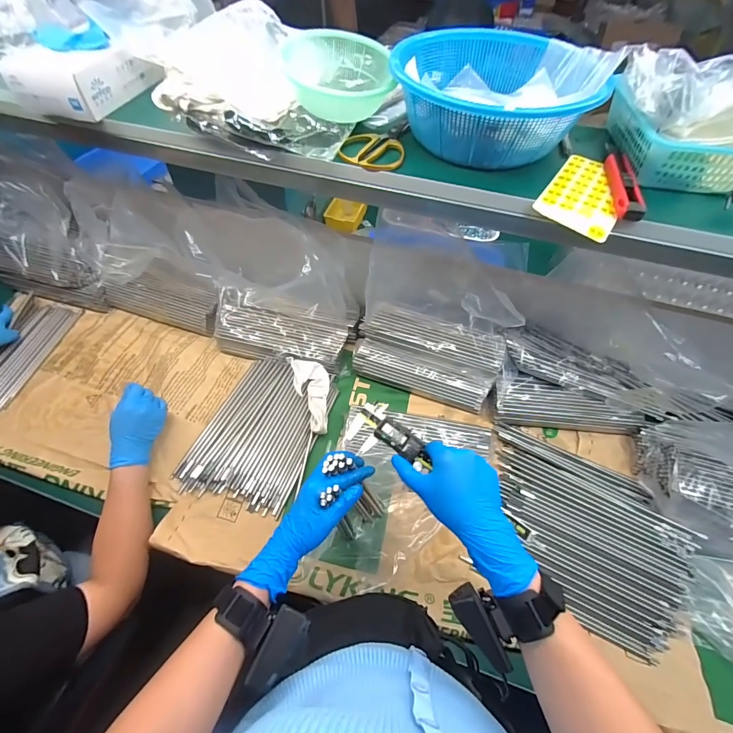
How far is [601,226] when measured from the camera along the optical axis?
0.441m

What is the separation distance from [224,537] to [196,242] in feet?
1.813

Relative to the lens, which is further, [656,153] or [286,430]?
[286,430]

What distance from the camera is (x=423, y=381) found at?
0.786 m

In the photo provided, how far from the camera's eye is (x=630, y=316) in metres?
0.624

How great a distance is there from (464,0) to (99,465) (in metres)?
1.301

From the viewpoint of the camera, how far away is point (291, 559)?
16.11 inches

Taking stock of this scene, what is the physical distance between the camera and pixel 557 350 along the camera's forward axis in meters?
0.742

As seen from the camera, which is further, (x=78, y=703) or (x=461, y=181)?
(x=78, y=703)

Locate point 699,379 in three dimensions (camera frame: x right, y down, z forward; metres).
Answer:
(0.502, 0.020, 0.560)

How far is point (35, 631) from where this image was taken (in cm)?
51.9

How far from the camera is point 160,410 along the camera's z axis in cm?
69.2

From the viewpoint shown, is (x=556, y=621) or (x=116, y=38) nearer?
(x=556, y=621)

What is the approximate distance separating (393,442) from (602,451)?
1.756 feet

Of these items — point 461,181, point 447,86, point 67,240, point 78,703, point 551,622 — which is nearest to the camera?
point 551,622

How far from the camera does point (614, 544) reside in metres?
0.617

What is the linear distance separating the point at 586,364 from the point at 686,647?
0.467 meters

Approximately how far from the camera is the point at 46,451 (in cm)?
72.3

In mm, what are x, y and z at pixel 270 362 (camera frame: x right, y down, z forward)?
(-211, -9, 815)

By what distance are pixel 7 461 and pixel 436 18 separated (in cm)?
135.2

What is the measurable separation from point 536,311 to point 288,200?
63.8 centimetres

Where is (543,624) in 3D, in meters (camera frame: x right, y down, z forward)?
(0.148, 0.216, 0.312)

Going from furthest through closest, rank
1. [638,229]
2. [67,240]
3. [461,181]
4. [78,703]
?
[67,240] → [78,703] → [461,181] → [638,229]
